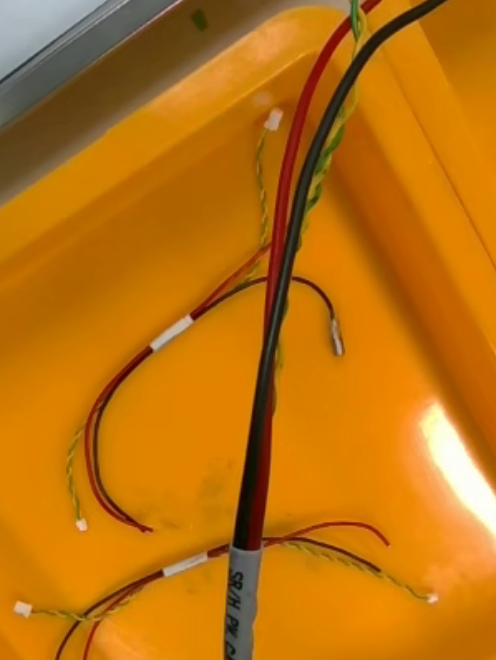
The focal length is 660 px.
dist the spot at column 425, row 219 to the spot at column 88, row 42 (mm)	143
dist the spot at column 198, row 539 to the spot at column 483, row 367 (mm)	161
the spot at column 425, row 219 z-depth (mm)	239
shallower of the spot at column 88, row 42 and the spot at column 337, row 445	spot at column 88, row 42
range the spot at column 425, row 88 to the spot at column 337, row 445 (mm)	166
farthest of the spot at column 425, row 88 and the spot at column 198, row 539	spot at column 198, row 539
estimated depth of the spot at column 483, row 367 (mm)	267
